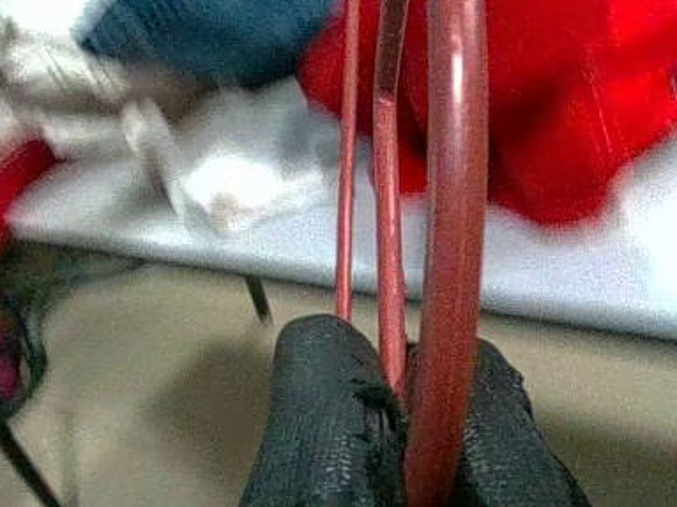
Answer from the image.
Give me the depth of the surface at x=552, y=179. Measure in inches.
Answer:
About 12.2in
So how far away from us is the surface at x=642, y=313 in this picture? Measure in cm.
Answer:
About 26.5cm
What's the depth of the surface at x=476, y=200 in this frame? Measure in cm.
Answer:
About 5.5cm
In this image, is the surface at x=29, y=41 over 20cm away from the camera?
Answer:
Yes
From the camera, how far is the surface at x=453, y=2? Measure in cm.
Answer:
About 5.8cm
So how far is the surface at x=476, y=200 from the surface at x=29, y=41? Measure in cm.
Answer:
About 52.3cm
